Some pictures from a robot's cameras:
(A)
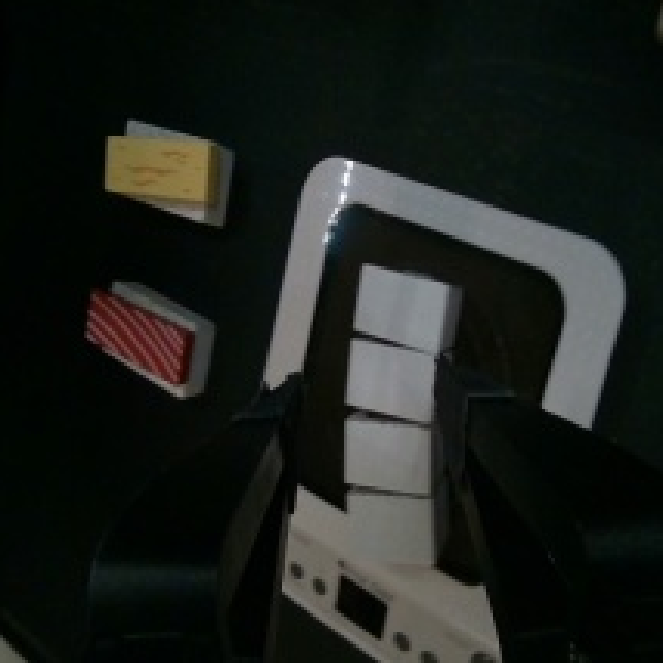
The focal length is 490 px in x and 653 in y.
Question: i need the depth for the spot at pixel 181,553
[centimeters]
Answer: About 7 cm

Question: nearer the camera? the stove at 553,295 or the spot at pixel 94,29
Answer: The stove at 553,295

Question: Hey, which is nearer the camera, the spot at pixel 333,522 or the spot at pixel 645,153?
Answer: The spot at pixel 645,153

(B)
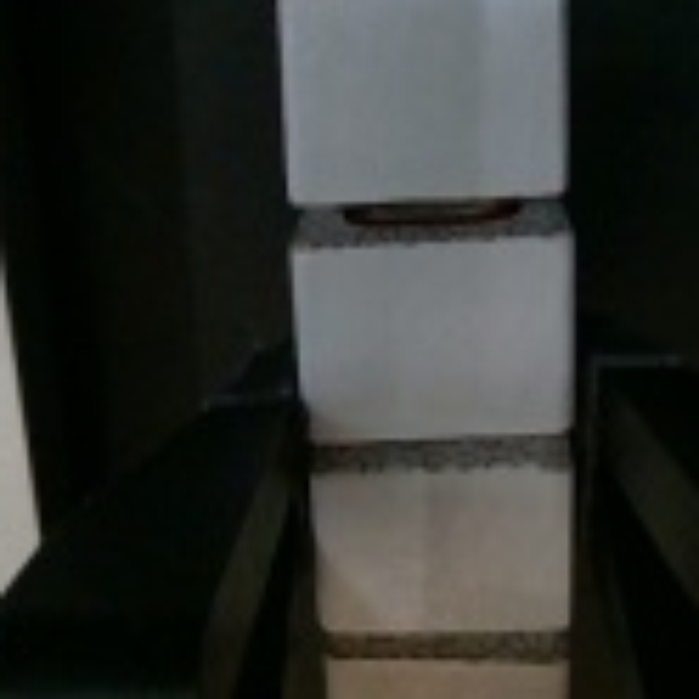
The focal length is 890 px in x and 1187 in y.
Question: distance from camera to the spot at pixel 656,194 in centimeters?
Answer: About 15 cm

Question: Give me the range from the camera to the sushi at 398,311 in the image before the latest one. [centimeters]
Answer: About 20 cm

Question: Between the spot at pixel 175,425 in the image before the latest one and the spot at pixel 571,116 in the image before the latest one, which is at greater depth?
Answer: The spot at pixel 175,425 in the image before the latest one

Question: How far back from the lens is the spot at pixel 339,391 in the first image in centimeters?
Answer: About 25 cm

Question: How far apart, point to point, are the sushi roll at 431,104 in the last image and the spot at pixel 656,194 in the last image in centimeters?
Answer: About 6 cm

